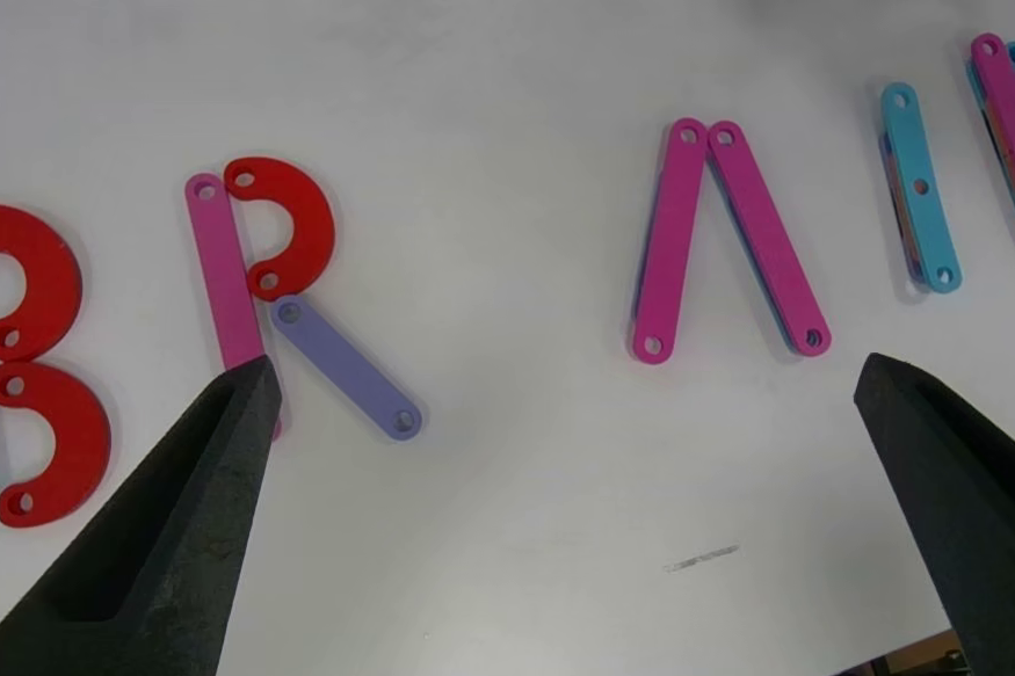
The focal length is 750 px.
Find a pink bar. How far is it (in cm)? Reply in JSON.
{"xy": [781, 270], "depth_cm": 38.2}
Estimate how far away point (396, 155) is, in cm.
36.9
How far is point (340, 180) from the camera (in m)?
0.362
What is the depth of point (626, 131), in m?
0.391
